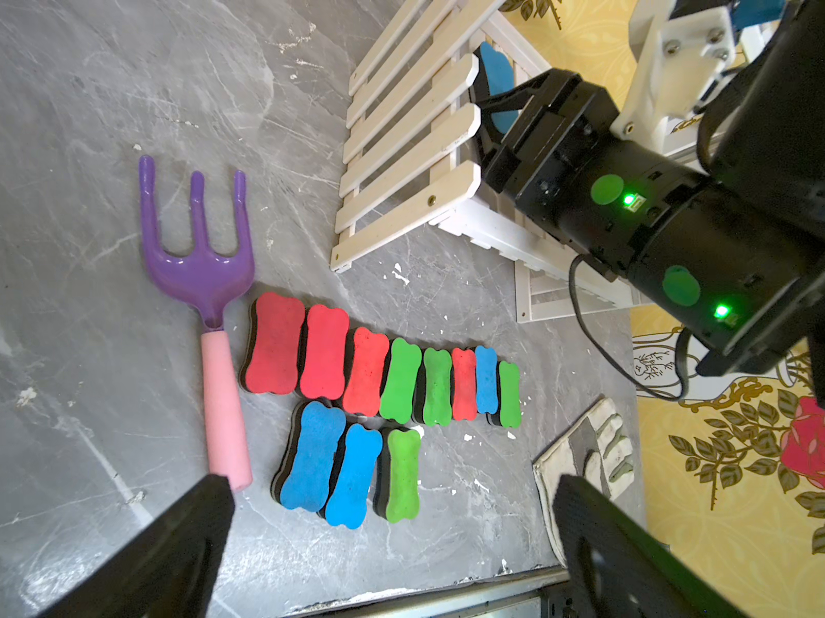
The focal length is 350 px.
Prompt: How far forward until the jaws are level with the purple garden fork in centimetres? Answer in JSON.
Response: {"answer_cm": 16.8}

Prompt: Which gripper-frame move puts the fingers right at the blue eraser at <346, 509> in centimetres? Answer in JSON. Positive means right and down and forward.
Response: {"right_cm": -3.3, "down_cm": 17.8, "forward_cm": 11.3}

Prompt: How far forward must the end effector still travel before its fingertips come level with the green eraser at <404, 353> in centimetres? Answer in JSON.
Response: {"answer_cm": 21.5}

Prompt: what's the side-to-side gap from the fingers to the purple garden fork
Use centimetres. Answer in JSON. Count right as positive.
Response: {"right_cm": -13.4}

